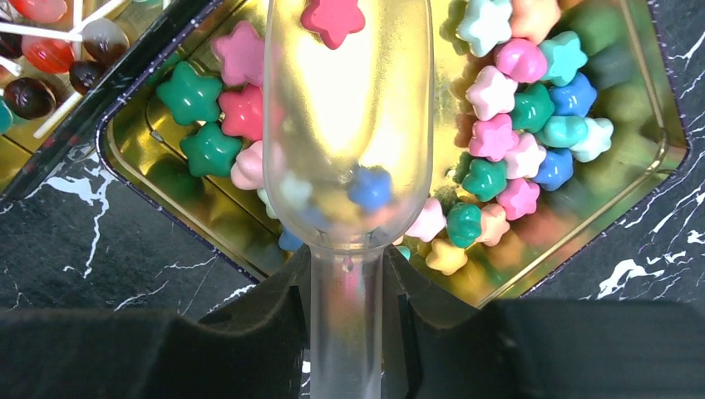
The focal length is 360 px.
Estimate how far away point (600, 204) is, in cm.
17.8
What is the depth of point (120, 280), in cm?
18.0
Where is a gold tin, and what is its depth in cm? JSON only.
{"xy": [657, 159], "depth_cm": 16.4}
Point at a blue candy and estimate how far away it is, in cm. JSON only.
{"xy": [369, 188], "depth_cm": 11.9}
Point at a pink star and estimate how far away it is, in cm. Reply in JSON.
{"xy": [332, 18], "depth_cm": 10.8}
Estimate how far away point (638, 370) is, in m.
0.030
